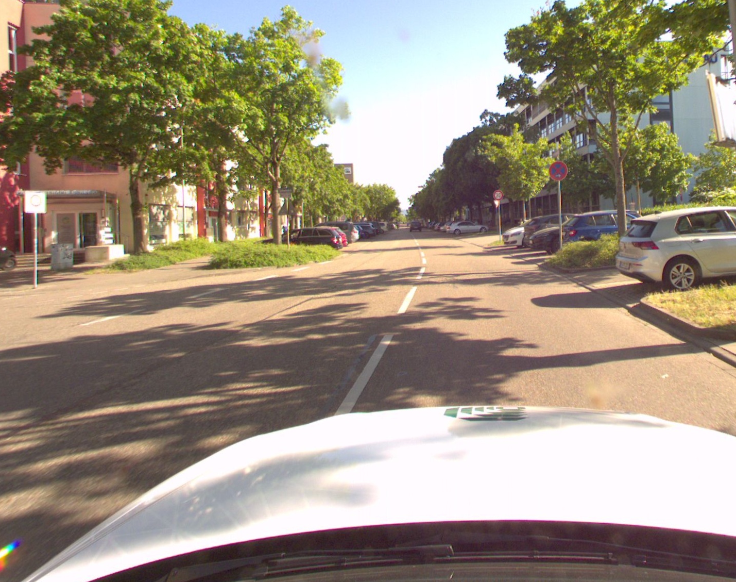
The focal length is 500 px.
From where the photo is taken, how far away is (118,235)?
1322 inches

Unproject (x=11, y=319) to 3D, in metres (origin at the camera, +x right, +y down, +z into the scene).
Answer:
(-6.74, 0.41, 11.78)

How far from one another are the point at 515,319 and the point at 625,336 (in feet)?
5.71

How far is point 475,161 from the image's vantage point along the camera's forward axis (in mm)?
47913

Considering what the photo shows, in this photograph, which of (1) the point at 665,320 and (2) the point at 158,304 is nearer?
(1) the point at 665,320

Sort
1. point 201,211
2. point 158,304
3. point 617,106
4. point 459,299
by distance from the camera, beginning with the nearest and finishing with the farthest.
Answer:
1. point 459,299
2. point 158,304
3. point 617,106
4. point 201,211

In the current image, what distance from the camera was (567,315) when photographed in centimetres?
745

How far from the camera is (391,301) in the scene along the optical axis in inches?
377

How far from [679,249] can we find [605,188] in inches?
1487

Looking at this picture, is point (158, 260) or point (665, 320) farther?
point (158, 260)

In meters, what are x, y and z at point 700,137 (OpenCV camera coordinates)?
(35.42, -15.84, 45.87)

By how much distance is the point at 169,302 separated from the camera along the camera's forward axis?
1238cm

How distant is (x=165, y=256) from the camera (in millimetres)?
24386

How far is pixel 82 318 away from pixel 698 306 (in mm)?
10793

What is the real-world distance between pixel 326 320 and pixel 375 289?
3437 mm

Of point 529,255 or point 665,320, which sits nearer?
point 665,320

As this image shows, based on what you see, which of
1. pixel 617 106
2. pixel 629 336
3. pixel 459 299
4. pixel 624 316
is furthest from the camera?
pixel 617 106

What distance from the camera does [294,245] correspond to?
25098 mm

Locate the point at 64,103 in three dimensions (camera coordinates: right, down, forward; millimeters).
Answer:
(-12357, -7907, 23348)

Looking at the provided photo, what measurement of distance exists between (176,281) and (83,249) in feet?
57.9

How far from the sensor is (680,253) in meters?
7.90

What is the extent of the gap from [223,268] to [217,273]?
1.68 metres

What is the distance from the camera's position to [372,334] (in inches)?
273
